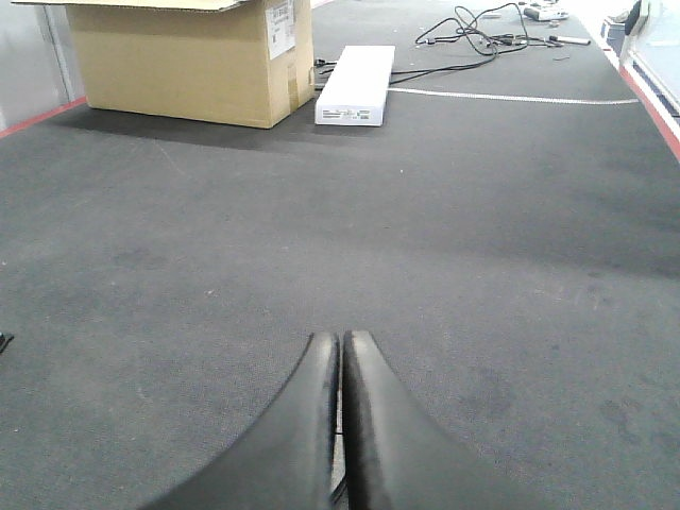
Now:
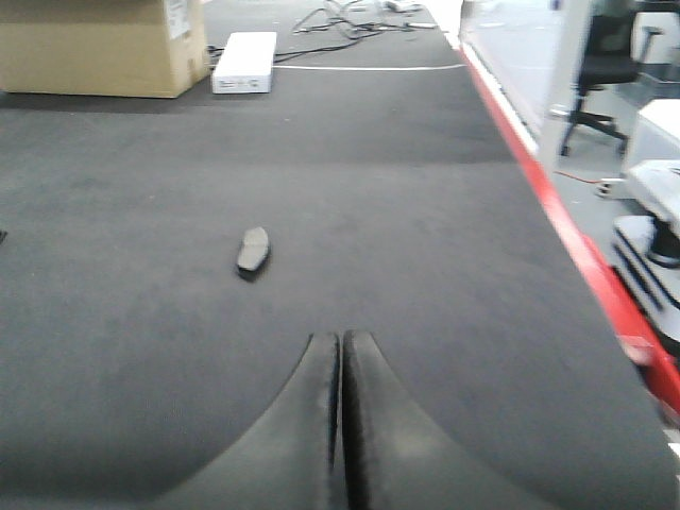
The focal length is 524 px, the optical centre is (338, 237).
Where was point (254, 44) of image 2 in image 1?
[368, 62]
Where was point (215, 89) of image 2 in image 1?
[317, 119]
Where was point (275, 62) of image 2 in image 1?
[392, 83]
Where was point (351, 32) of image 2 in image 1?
[484, 46]
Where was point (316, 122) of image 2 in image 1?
[439, 179]
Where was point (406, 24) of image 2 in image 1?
[552, 38]
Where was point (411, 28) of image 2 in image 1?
[560, 43]
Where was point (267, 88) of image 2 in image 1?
[379, 121]
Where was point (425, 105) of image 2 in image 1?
[591, 162]
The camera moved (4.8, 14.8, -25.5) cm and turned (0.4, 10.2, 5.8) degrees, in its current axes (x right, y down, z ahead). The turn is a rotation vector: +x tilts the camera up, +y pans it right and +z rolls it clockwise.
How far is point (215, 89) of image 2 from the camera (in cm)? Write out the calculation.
Match in image 1: (317, 119)
Lens distortion: small
Corrected for the turn = (317, 119) rotated by (-0.4, -10.2, -5.8) degrees = (210, 127)
Parallax in y = 127 - 89 = 38 px
Pixels from centre = 127 - 237 = -110 px
Depth = (focal length × move down - pixels from centre × move ahead) / parallax = (524 × 14.8 - (-110) × (-25.5)) / 38 = (7755.2 - 2805) / 38 = 4950.2 / 38 = 130.3 cm
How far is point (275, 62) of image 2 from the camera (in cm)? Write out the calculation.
Match in image 1: (392, 83)
Lens distortion: small
Corrected for the turn = (392, 83) rotated by (-0.4, -10.2, -5.8) degrees = (283, 87)
Parallax in y = 87 - 62 = 25 px
Pixels from centre = 87 - 237 = -150 px
Depth = (focal length × move down - pixels from centre × move ahead) / parallax = (524 × 14.8 - (-150) × (-25.5)) / 25 = (7755.2 - 3825) / 25 = 3930.2 / 25 = 157.2 cm
